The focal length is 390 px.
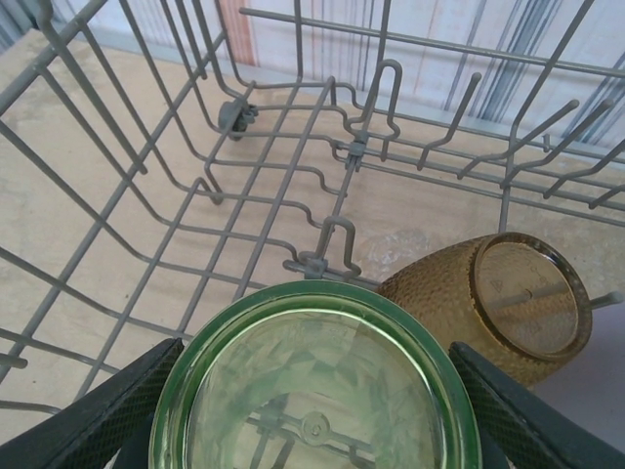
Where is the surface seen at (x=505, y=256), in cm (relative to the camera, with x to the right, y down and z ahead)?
(7.2, 0.9, 14.2)

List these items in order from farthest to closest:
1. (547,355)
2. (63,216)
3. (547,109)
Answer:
(547,109) → (63,216) → (547,355)

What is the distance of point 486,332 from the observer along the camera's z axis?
0.132 m

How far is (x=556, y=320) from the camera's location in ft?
0.443

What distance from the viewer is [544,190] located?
0.923 ft

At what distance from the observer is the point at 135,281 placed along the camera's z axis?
0.935 ft

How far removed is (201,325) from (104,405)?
0.683 ft

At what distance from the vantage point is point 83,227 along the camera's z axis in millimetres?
311

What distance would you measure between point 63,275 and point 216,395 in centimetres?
16.2

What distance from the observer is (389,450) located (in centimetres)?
7.9

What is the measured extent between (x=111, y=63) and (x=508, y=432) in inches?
18.87

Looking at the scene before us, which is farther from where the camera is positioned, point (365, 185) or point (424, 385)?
point (365, 185)

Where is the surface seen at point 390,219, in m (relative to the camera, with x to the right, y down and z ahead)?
(0.063, -0.010, 0.302)

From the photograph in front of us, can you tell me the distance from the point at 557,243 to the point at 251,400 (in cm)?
28.6

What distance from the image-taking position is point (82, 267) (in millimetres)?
292

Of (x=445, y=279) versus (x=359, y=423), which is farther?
(x=445, y=279)

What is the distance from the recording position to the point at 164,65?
40.8 centimetres

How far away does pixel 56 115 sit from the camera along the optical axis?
0.375 metres

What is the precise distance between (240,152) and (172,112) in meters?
0.090

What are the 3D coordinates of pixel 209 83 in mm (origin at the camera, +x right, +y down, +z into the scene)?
(-102, -151, 390)

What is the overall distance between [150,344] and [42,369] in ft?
0.239

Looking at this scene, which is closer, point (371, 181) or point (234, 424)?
point (234, 424)

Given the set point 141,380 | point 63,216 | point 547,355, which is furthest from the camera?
point 63,216
